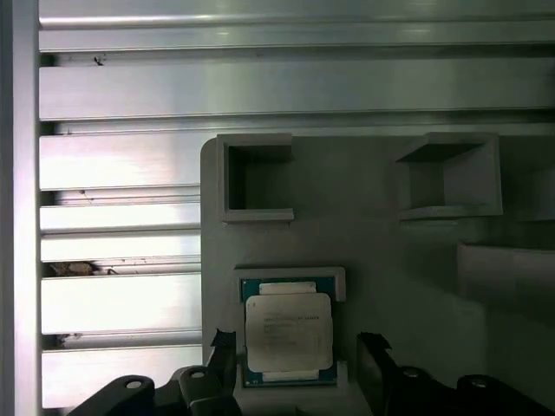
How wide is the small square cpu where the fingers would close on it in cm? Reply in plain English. About 4.4 cm, judging by the image.
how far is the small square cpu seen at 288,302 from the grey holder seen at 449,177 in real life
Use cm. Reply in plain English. About 10.9 cm.
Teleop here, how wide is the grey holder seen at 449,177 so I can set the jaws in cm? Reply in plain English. Probably around 5.0 cm.
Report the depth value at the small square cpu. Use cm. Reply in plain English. It's 17.1 cm away.
